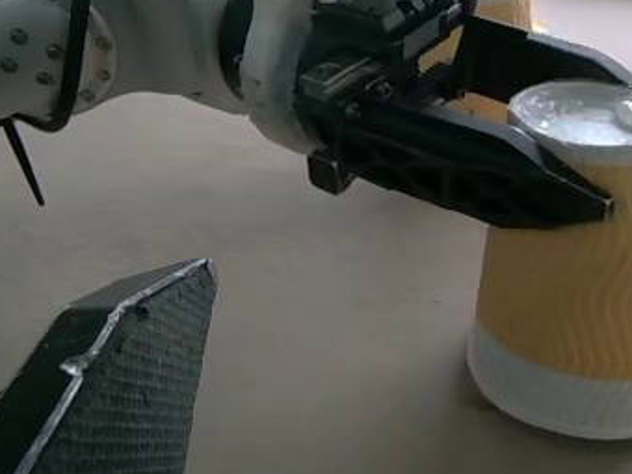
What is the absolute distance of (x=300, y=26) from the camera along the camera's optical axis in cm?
22.2

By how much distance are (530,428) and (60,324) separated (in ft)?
0.549

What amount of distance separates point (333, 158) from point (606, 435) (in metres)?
0.110

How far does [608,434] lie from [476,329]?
0.049m

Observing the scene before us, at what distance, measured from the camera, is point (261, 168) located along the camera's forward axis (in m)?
0.366

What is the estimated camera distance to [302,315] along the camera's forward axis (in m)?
0.271

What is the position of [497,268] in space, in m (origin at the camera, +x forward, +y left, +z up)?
(0.207, -0.052, -0.009)

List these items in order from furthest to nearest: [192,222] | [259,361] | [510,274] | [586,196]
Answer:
[192,222] > [259,361] > [510,274] > [586,196]

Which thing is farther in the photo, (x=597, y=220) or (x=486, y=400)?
(x=486, y=400)

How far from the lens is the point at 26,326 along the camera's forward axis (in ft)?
0.951

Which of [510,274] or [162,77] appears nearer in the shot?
[510,274]

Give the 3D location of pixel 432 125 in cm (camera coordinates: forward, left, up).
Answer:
(18.7, -3.0, 2.9)

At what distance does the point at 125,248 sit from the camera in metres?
0.324

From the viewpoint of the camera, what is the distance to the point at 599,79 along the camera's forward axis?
0.223 meters

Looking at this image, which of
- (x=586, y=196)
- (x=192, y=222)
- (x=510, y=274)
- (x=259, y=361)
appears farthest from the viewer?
(x=192, y=222)

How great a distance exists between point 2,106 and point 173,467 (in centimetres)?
22.0

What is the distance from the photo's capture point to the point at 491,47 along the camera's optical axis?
0.239m

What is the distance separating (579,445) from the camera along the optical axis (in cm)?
20.5

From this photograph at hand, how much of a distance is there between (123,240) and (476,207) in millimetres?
187

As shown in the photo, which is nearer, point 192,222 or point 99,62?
point 99,62

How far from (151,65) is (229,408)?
0.402 feet

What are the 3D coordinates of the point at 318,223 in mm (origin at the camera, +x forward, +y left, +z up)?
(318, -2, 6)

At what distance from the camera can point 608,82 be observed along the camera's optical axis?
0.726ft
